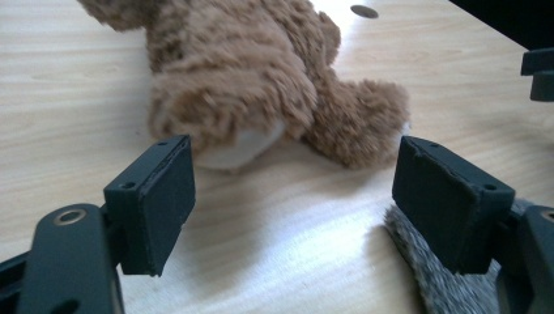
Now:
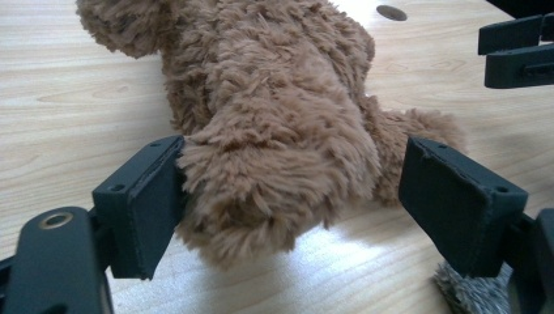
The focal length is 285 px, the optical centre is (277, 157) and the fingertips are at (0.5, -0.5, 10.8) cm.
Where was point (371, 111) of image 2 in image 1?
[327, 80]
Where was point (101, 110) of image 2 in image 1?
[91, 87]
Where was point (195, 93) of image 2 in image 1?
[172, 57]
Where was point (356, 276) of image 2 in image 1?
[316, 223]
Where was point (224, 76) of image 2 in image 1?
[193, 35]
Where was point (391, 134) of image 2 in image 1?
[343, 97]
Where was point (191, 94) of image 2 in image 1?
[169, 59]
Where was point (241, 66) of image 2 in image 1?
[206, 26]
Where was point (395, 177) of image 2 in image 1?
[347, 134]
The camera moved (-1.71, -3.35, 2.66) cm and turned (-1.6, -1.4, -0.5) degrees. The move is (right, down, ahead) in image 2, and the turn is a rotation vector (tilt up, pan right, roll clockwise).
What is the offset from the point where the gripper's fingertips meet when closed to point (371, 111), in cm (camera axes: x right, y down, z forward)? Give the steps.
Same point in image 1: (327, 80)
Lens distortion: small
With the camera's turn undone = (327, 80) rotated by (1.6, 1.4, 0.5) degrees = (335, 71)
Parallax in y = 71 - 111 = -40 px
Pixels from centre = 71 - 157 = -86 px
Depth = (focal length * move down - pixels from centre * move ahead) / parallax = (285 * (-3.35) - (-86) * 2.66) / (-40) = (-954.75 - (-228.76)) / (-40) = -725.99 / (-40) = 18.1 cm
Right of the camera = (x - centre x) * depth / focal length = (371 - 277) * 18.1 / 285 = 6.0 cm
Down from the camera = (y - centre y) * depth / focal length = (111 - 157) * 18.1 / 285 = -2.9 cm
Offset = (right, down, depth) - fingertips = (6.0, -2.9, 18.1) - (0.5, -0.5, 10.8) = (5.5, -2.4, 7.3) cm
Between the fingers? no
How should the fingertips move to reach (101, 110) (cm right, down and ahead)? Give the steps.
Same point in image 1: (91, 87)
Lens distortion: small
With the camera's turn undone = (91, 87) rotated by (1.6, 1.4, 0.5) degrees = (100, 78)
Parallax in y = 78 - 110 = -32 px
Pixels from centre = 78 - 157 = -79 px
Depth = (focal length * move down - pixels from centre * move ahead) / parallax = (285 * (-3.35) - (-79) * 2.66) / (-32) = (-954.75 - (-210.14)) / (-32) = -744.61 / (-32) = 23.3 cm
Right of the camera = (x - centre x) * depth / focal length = (101 - 277) * 23.3 / 285 = -14.4 cm
Down from the camera = (y - centre y) * depth / focal length = (110 - 157) * 23.3 / 285 = -3.8 cm
Offset = (right, down, depth) - fingertips = (-14.4, -3.8, 23.3) - (0.5, -0.5, 10.8) = (-14.9, -3.3, 12.5) cm
Between the fingers? no
